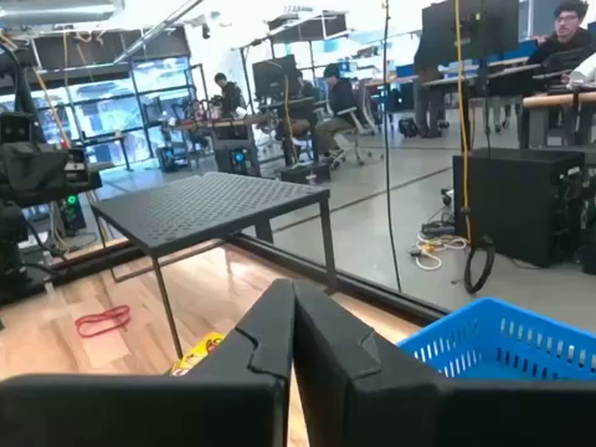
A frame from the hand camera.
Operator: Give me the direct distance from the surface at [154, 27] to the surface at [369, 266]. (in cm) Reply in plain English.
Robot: Straight-line distance, the surface at [154, 27] to the surface at [369, 266]: 345.1 cm.
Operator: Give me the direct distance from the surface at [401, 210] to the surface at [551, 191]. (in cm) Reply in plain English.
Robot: Straight-line distance, the surface at [401, 210] to the surface at [551, 191]: 139.1 cm.
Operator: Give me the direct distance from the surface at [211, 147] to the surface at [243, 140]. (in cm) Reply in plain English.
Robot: Straight-line distance, the surface at [211, 147] to the surface at [243, 140]: 56.1 cm.
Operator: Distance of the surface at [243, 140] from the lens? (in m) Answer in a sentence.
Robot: The estimated depth of the surface at [243, 140] from the camera is 3.822 m.
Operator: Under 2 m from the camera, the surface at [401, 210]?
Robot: Nope.
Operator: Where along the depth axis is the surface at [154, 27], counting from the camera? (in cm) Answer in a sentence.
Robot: The z-distance from the camera to the surface at [154, 27] is 411.1 cm.
